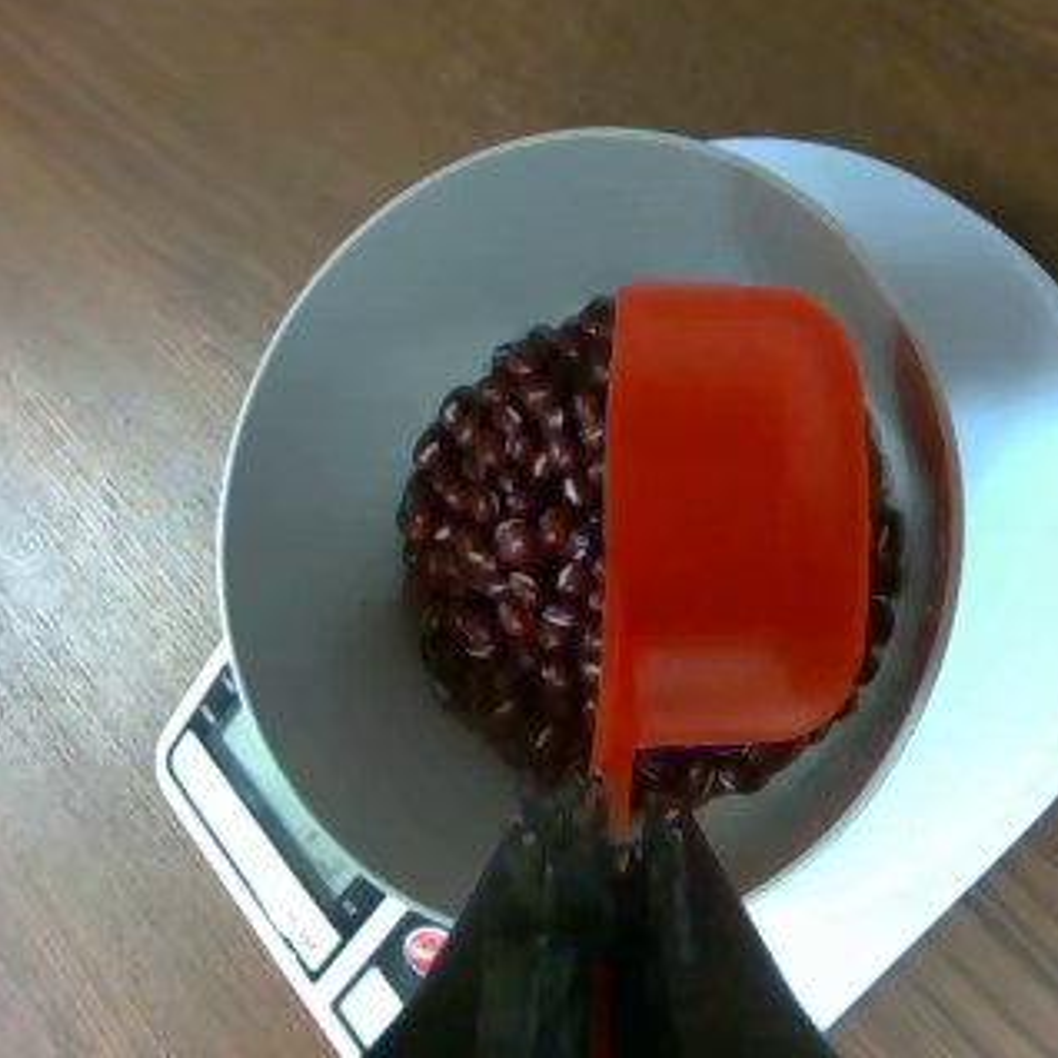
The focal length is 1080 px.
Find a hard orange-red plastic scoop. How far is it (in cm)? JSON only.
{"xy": [733, 430], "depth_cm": 11.4}
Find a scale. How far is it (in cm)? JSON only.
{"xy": [1019, 697], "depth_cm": 17.6}
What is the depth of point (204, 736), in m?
0.263
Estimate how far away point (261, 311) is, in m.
0.298
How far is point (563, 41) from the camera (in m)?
0.273
